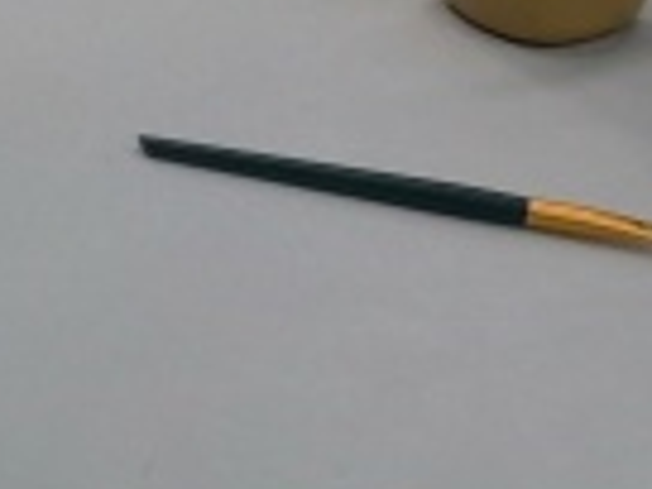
Input: Would you say the point at <467, 189> sits under 11 centimeters away from the camera?
A) No B) Yes
Output: A)
Input: Would you say the point at <280, 371> sits under 10 centimeters away from the camera?
A) No B) Yes
Output: A)
Input: Would you say the point at <548, 266> sits under 53 centimeters away from the camera?
A) Yes B) No
Output: A)
